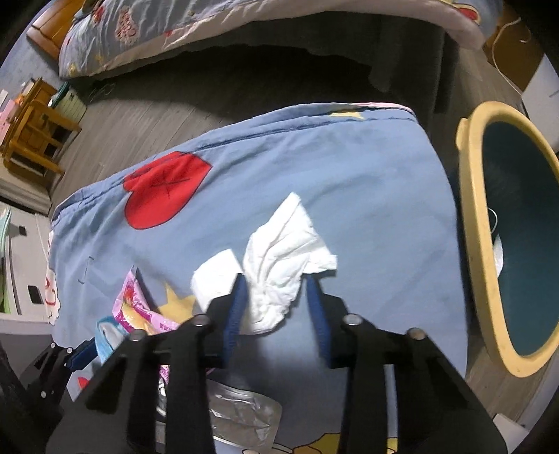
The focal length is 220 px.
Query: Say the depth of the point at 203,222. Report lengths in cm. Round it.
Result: 15 cm
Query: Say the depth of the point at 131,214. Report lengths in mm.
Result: 158 mm
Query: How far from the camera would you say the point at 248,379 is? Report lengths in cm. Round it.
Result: 12 cm
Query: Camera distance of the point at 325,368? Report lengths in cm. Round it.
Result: 11 cm
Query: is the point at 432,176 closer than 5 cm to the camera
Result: No
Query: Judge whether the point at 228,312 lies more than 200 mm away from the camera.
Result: No
